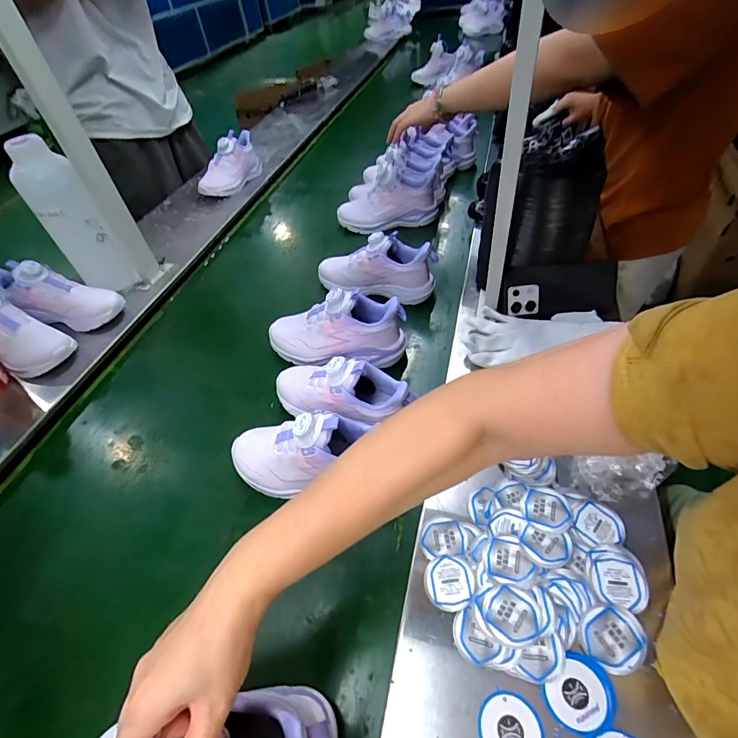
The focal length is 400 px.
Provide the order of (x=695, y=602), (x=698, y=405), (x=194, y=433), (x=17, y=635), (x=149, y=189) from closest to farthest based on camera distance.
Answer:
(x=698, y=405), (x=695, y=602), (x=17, y=635), (x=194, y=433), (x=149, y=189)

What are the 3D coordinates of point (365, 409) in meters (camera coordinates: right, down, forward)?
(-0.004, 0.049, 0.483)

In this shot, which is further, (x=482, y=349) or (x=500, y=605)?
(x=482, y=349)

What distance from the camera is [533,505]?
0.411 meters

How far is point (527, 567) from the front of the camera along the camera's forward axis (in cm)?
37.5

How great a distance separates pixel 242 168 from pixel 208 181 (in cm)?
11.2

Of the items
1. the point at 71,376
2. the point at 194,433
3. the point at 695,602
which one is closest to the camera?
the point at 695,602

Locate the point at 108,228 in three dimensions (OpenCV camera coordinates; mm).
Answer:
(-466, -252, 714)

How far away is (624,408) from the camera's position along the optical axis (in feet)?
0.719

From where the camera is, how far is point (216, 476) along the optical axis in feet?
1.740

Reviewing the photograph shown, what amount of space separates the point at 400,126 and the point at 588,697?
2.830ft

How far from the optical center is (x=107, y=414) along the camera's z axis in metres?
0.616

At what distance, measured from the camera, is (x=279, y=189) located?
112.2cm

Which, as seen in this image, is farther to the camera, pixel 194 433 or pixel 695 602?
pixel 194 433

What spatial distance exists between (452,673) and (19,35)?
0.875 meters

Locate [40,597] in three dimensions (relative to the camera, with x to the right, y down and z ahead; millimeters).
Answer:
(-371, 258, 450)

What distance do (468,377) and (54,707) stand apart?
1.649 ft

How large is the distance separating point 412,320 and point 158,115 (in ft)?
2.921

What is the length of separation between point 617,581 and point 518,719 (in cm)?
14.3

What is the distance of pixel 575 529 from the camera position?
1.283 ft

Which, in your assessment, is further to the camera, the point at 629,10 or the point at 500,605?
the point at 629,10

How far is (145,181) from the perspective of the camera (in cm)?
105.6

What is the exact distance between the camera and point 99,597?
0.451 metres
